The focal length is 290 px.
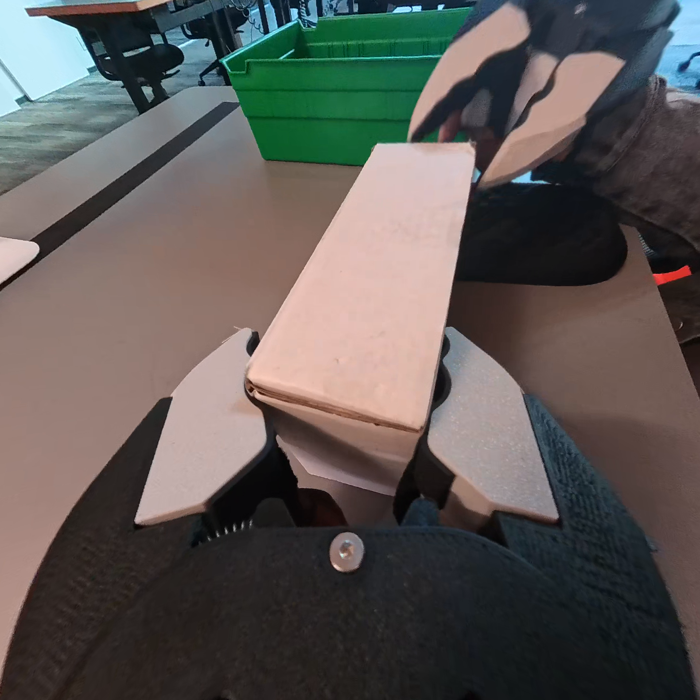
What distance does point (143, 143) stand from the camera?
0.48 meters

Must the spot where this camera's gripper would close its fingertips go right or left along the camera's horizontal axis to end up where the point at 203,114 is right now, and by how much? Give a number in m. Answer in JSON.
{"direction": "left", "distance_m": 0.265}

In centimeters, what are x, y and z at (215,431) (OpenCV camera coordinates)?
(-3.5, 2.1, 7.6)

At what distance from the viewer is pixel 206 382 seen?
0.302ft

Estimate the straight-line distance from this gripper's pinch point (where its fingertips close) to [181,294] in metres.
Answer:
0.20

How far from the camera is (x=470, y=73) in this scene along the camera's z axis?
156 millimetres

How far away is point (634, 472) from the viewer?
0.15 m

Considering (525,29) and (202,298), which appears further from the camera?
(202,298)

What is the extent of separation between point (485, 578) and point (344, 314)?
0.223 feet

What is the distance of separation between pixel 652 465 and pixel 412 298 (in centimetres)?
17.4

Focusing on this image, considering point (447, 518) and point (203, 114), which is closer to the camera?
point (447, 518)

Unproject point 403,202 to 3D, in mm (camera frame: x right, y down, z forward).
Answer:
(22, -61, 121)

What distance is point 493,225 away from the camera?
251 millimetres

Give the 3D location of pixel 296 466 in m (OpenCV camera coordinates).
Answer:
(-0.031, 0.068, 0.170)

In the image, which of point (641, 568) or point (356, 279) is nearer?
point (641, 568)

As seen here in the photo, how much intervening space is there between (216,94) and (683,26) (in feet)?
15.73

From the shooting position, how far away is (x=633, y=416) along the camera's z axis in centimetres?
17.1

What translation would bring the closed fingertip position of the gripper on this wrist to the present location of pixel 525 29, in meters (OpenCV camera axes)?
(0.096, -0.163, 0.015)

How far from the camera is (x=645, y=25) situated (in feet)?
0.49

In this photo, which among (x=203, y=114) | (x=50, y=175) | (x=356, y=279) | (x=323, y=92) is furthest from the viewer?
(x=203, y=114)

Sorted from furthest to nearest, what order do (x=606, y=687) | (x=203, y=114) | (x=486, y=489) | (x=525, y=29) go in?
(x=203, y=114)
(x=525, y=29)
(x=486, y=489)
(x=606, y=687)

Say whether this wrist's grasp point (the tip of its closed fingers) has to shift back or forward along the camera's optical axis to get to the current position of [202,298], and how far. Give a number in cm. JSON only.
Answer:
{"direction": "forward", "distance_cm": 11.5}

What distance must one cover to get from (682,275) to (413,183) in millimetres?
338

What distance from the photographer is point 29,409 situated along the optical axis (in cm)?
20.6

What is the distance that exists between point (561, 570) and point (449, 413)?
37mm

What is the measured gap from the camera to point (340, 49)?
431 millimetres
